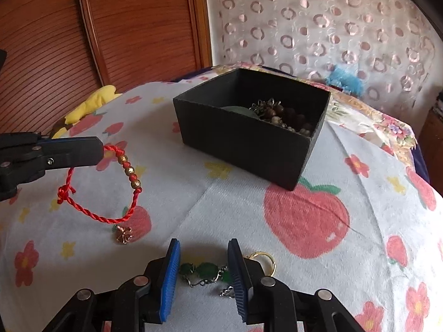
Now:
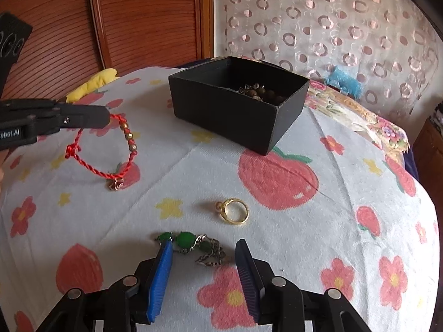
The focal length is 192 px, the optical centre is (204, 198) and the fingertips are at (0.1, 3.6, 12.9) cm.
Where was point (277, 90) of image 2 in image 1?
[298, 108]
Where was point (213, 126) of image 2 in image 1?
[229, 157]
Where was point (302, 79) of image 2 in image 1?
[322, 93]
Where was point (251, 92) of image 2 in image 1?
[267, 110]
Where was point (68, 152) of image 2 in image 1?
[61, 196]
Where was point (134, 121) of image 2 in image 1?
[137, 152]
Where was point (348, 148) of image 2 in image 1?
[373, 168]
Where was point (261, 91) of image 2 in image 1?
[280, 109]
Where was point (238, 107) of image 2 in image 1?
[260, 138]
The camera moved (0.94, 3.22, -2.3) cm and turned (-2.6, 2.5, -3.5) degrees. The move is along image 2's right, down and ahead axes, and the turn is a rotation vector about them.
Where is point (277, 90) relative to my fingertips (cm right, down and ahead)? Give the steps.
In image 1: (298, 108)
Lens distortion: too large to triangulate
Depth: about 21.7 cm
Right of the camera: about 10.0 cm
Down from the camera: about -14.7 cm
From the fingertips = (right, down, depth) - fingertips = (10.0, -14.7, 21.7) - (0.1, 3.6, 12.9) = (9.9, -18.3, 8.8) cm
Is that point where the fingertips would close? no
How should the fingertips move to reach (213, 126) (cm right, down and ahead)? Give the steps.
In image 1: (229, 157)
Lens distortion: too large to triangulate
Depth: about 19.3 cm
Right of the camera: about 0.9 cm
Down from the camera: about -7.6 cm
From the fingertips = (right, down, depth) - fingertips = (0.9, -7.6, 19.3) - (0.1, 3.6, 12.9) = (0.8, -11.2, 6.4) cm
Is that point where the fingertips would close? no
